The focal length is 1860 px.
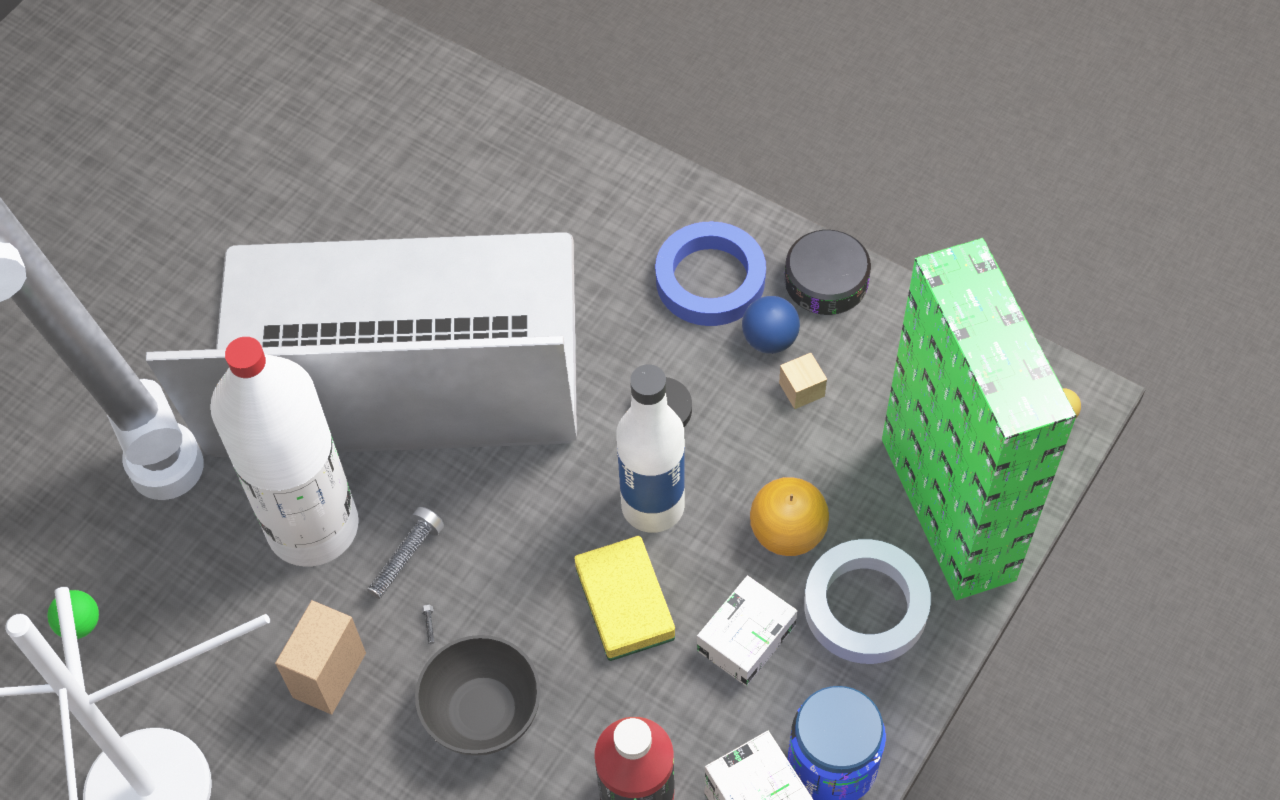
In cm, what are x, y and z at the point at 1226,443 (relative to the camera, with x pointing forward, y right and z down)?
(250.3, 78.9, 5.9)

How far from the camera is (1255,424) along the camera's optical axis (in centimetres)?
251.7

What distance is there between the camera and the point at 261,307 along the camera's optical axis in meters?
1.87

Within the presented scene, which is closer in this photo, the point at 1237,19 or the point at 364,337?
the point at 364,337

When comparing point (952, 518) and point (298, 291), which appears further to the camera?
point (298, 291)

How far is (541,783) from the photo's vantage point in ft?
5.34

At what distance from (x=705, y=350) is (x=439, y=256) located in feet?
0.95

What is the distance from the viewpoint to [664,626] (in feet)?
5.47

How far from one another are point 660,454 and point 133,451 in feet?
1.58

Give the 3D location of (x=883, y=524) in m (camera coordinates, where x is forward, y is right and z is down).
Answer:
(1.745, 0.228, 0.117)

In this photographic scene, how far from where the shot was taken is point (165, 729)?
164.8 centimetres

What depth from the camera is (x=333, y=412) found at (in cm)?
170.5

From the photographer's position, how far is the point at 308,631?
1.61 metres

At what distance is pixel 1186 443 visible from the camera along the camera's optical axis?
2505mm

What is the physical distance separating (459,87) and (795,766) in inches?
33.48

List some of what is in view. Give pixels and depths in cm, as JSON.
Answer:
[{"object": "box", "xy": [321, 657], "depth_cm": 160.1}]

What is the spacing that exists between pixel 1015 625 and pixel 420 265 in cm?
95.6
